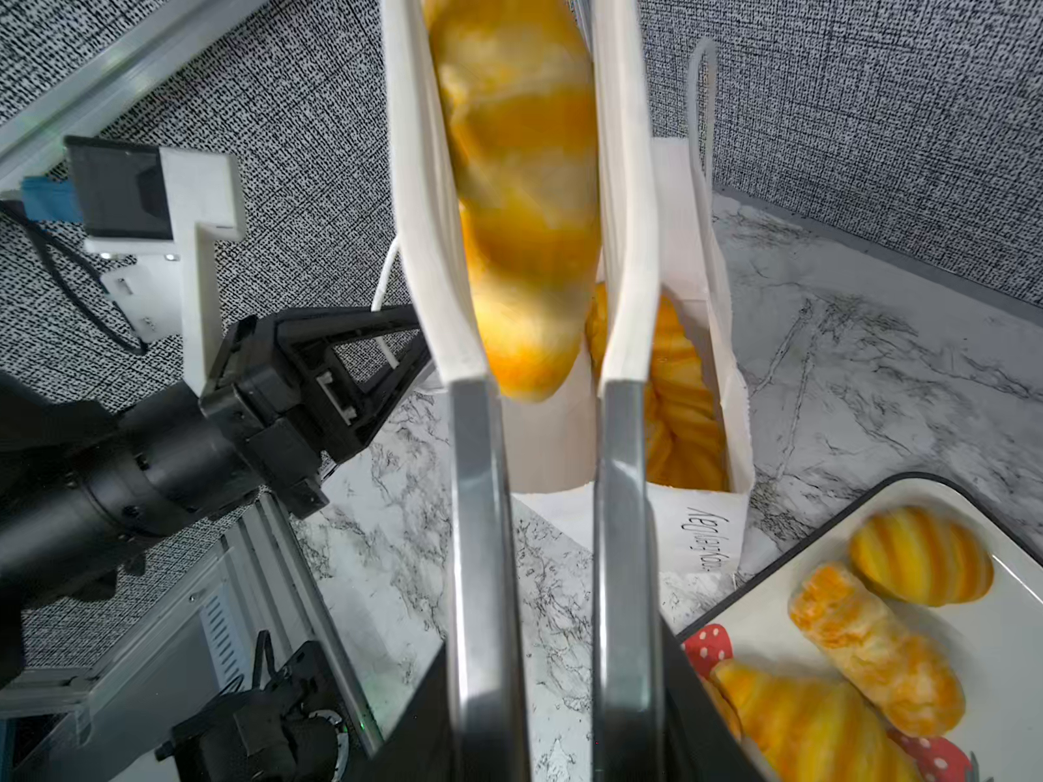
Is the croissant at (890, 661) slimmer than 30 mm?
no
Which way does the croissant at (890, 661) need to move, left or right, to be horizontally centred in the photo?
left
